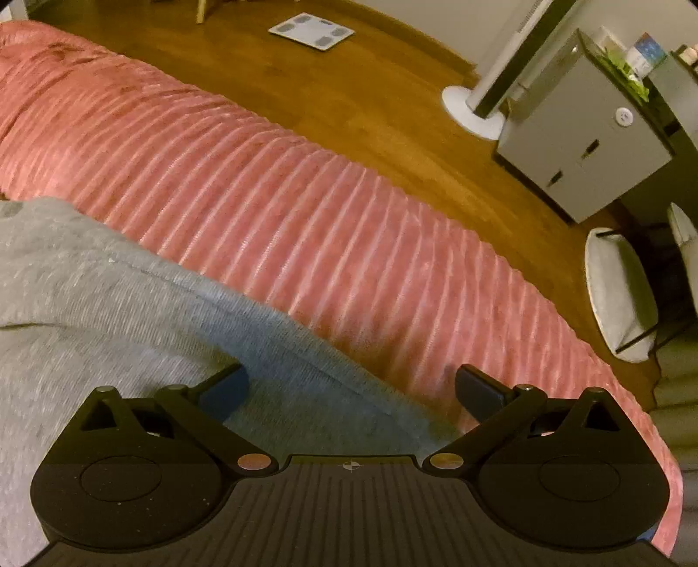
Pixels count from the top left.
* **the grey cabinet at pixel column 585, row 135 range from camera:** 68.2cm
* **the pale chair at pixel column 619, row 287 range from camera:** 93.8cm
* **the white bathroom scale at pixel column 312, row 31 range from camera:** 96.8cm
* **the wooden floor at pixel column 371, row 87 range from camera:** 92.1cm
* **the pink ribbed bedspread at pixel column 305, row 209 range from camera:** 17.9cm
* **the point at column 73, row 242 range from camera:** 11.2cm
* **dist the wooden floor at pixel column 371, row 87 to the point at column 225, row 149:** 95.0cm
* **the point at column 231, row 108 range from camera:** 20.2cm
